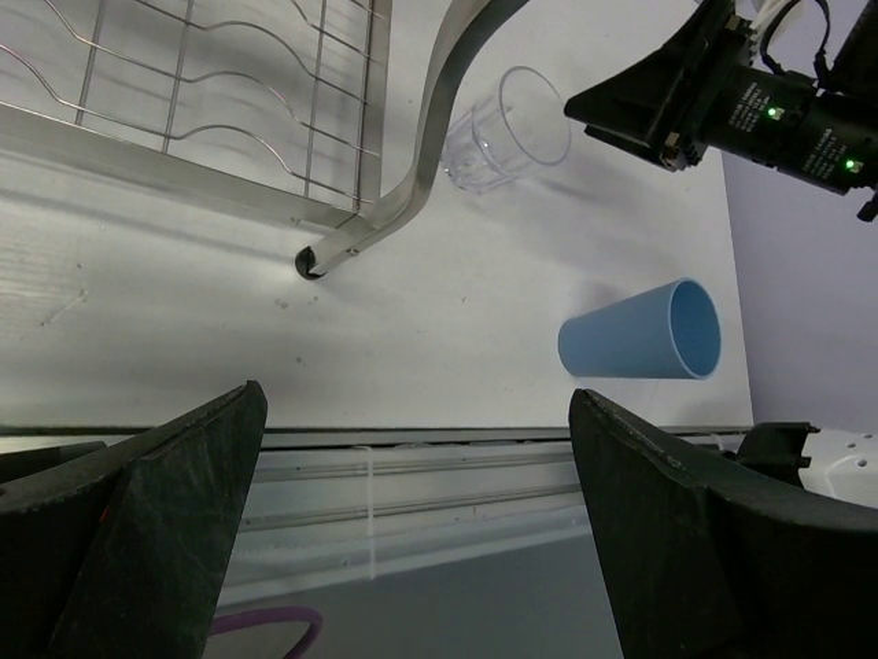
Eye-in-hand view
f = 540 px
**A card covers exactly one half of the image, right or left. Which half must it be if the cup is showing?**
left

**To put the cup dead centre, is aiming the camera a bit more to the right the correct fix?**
yes

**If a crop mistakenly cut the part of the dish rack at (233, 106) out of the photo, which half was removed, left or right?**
left

